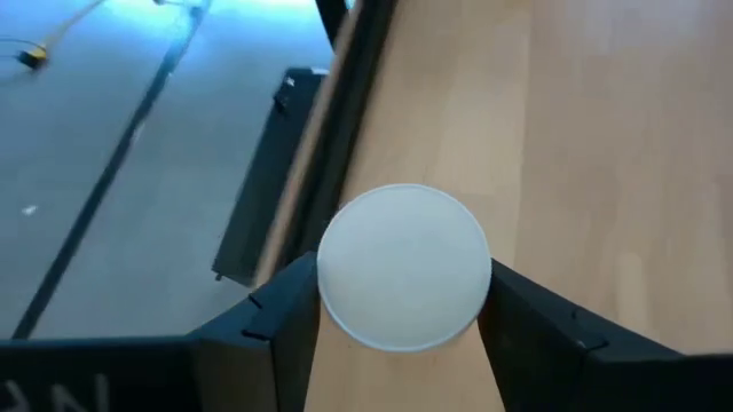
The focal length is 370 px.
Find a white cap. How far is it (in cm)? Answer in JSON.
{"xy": [403, 250], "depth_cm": 9.8}
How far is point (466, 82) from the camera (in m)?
0.237
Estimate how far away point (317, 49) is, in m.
1.506
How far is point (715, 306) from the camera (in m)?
0.162
